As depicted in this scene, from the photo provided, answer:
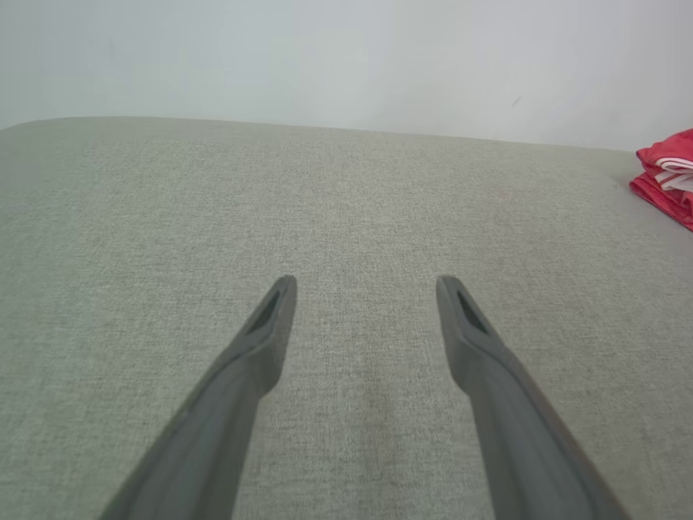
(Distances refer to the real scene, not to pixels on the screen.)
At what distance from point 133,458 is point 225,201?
0.514 feet

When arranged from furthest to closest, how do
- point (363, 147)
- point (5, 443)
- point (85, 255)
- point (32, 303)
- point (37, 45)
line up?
1. point (37, 45)
2. point (363, 147)
3. point (85, 255)
4. point (32, 303)
5. point (5, 443)

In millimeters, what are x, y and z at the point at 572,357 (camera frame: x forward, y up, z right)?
(170, -49, 112)

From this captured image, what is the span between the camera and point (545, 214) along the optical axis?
0.254 m

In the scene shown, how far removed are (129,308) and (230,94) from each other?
1.342 feet

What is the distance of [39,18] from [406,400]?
1.991 feet

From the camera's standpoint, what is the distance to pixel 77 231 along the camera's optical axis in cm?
21.3

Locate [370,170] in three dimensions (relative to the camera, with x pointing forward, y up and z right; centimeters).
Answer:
(28.6, 7.4, 1.9)

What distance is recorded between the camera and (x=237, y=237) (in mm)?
213

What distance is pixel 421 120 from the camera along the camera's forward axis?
528 mm

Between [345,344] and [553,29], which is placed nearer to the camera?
[345,344]

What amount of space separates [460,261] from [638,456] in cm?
12.2

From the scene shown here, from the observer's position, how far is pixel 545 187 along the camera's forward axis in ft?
0.943

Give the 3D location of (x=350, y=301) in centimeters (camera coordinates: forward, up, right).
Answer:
(18.4, -2.2, 0.2)

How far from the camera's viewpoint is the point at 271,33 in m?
0.443

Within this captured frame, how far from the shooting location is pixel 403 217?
0.778 feet

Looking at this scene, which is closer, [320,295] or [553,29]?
[320,295]

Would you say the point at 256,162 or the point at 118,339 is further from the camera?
the point at 256,162

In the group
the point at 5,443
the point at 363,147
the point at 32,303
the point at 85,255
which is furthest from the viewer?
the point at 363,147

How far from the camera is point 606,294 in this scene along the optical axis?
0.660ft

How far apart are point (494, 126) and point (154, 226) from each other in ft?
1.687

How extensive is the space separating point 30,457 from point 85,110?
1.728 feet

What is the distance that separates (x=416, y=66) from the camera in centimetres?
47.6
